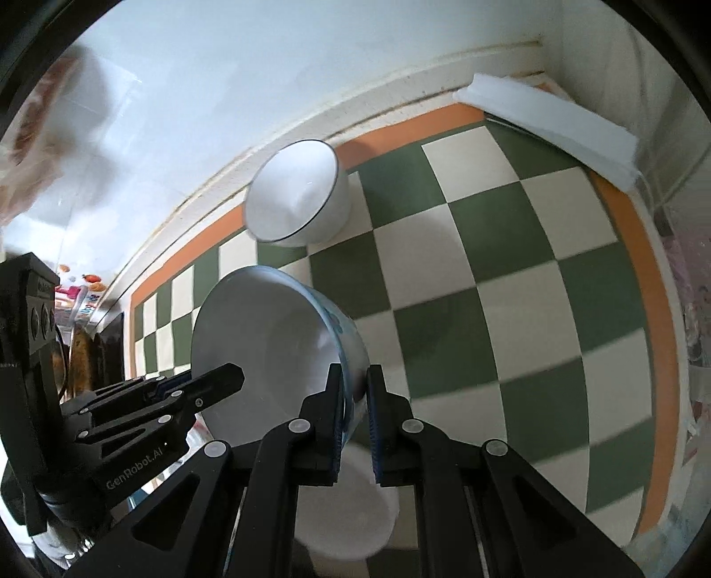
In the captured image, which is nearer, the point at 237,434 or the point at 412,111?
the point at 237,434

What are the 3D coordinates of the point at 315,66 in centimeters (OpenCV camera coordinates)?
(-4.2, -24.8, 20.8)

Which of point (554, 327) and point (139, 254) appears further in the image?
point (139, 254)

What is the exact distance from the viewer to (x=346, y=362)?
0.101 metres

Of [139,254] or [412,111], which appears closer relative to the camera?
[412,111]

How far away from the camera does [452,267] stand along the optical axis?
21.8cm

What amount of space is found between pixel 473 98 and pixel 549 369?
0.275m

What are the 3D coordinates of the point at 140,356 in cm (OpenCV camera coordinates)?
(-47.0, 12.2, 45.2)

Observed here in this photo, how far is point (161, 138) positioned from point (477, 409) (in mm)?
447

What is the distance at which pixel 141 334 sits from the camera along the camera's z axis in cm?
46.0

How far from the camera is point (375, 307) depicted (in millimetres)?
243

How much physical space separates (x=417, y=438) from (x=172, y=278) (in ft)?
1.641

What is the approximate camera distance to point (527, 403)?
0.173 meters

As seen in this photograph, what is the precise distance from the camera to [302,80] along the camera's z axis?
8.77 inches

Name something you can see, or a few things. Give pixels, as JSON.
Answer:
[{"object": "plain white bowl", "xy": [350, 511]}]

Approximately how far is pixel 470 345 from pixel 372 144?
0.236 metres

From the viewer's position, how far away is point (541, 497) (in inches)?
1.60

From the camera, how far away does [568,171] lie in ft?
0.583
